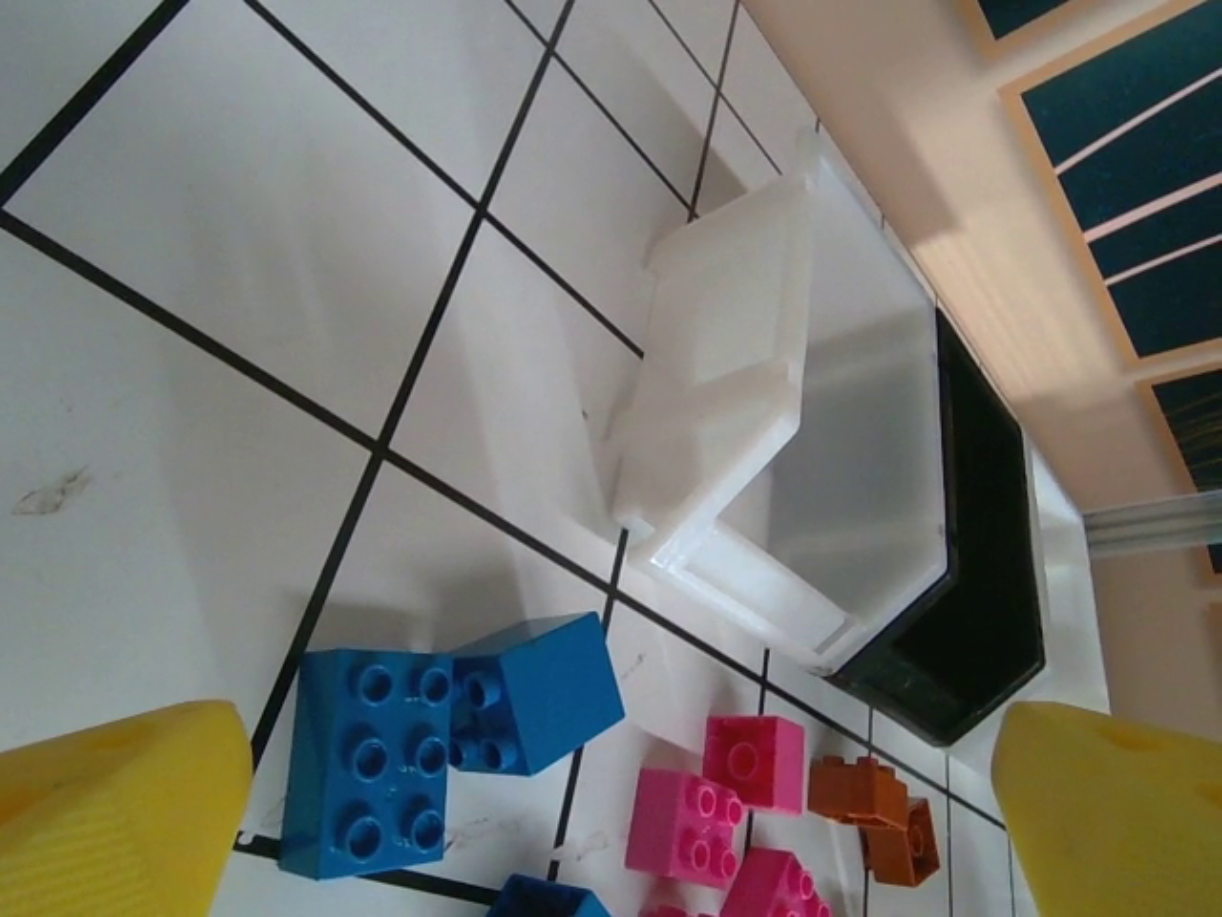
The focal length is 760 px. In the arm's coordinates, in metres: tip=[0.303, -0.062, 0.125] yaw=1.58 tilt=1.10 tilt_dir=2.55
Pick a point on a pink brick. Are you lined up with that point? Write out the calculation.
Pink brick: at (684, 816)
Spot straight below the gripper: (227, 741)
Offset right in the image ≈ 0.139 m
Offset up in the image ≈ -0.021 m
Image right, in the arm's axes = (cos(yaw), sin(yaw)) = (cos(1.58), sin(1.58)) = (-0.009, 1.000)
Image up, in the arm's axes = (-sin(yaw), cos(yaw)) = (-1.000, -0.009)
Move = offset right · image right + offset up · image up = 0.139 · (-0.009, 1.000) + (-0.021) · (-1.000, -0.009) = (0.020, 0.139) m
New position = tip + move = (0.303, -0.062) + (0.020, 0.139) = (0.323, 0.077) m
Distance to move = √(0.020² + 0.139²) = 0.140 m
Lined up (within 0.02 m)? 0.140 ≥ 0.02, so no
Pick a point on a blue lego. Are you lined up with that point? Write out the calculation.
Blue lego: at (371, 725)
Spot straight below the gripper: (227, 741)
Offset right in the image ≈ 0.023 m
Offset up in the image ≈ 0.004 m
Image right, in the arm's axes = (cos(yaw), sin(yaw)) = (cos(1.58), sin(1.58)) = (-0.009, 1.000)
Image up, in the arm's axes = (-sin(yaw), cos(yaw)) = (-1.000, -0.009)
Move = offset right · image right + offset up · image up = 0.023 · (-0.009, 1.000) + 0.004 · (-1.000, -0.009) = (-0.004, 0.023) m
New position = tip + move = (0.303, -0.062) + (-0.004, 0.023) = (0.299, -0.039) m
Distance to move = √((-0.004)² + 0.023²) = 0.023 m
Lined up (within 0.02 m)? 0.023 ≥ 0.02, so no
